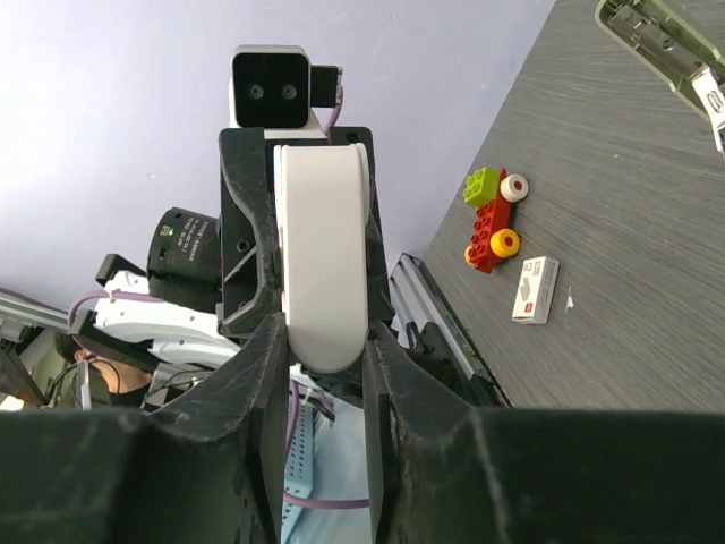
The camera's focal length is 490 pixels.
ok so the surface at 52,428 and the surface at 486,28, which one is further away from the camera in this shot
Answer: The surface at 486,28.
Say how far the surface at 128,299 is from the surface at 451,215.
Answer: 428 millimetres.
Nearer to camera: the surface at 360,326, or the surface at 128,299?
Answer: The surface at 360,326.
